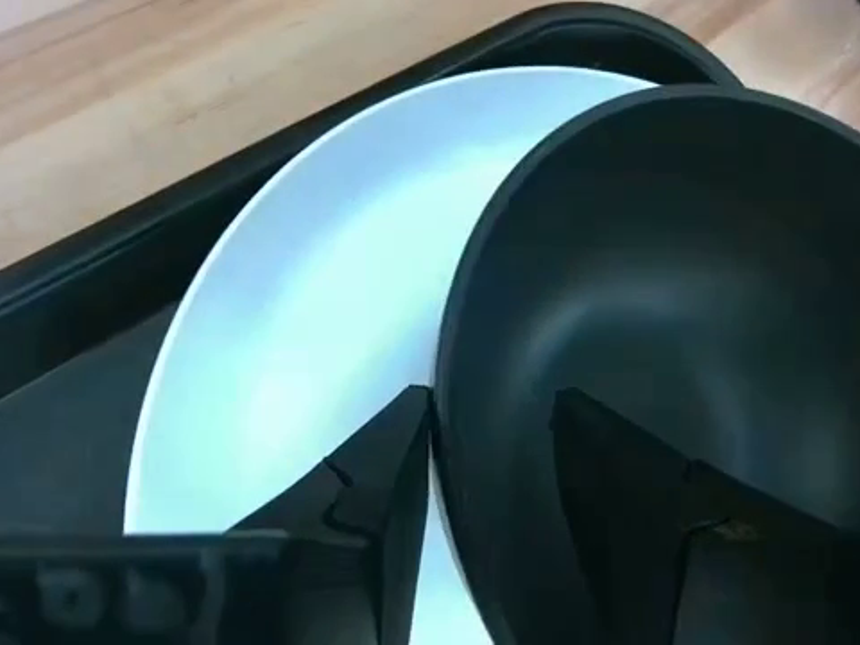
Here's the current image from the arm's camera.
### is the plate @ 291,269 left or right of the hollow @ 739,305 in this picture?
Left

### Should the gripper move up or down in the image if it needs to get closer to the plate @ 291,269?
Up

